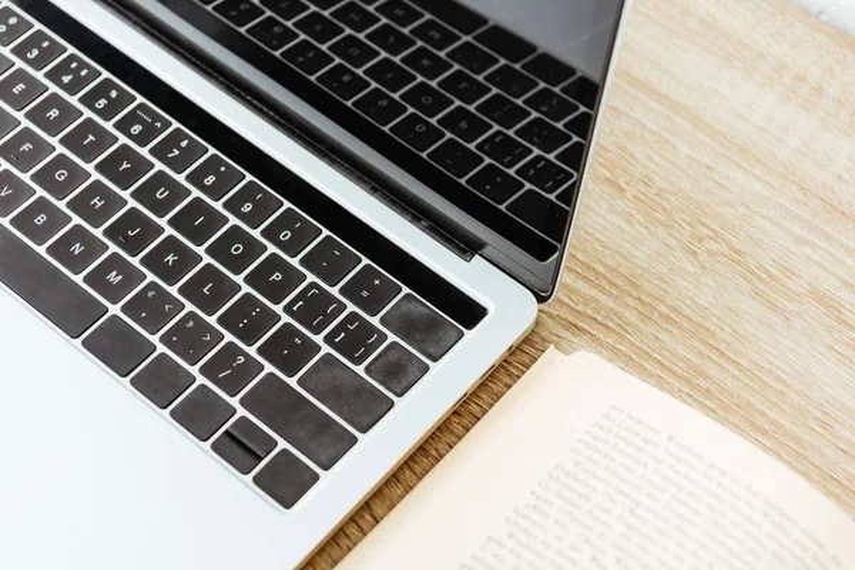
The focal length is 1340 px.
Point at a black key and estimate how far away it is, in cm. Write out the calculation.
Pixel: (298, 422)
Endpoints: (251, 388), (341, 456)
Span in the image = sqrt((341 - 251)**2 + (456 - 388)**2) = 113 px
Physical span ~ 4.0 cm
Distance = focal length * physical span / span in the image = 1340 * 4.0 / 113 = 47.4 cm
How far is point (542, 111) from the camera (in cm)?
45.4
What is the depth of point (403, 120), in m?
0.50
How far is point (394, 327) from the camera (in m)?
0.49
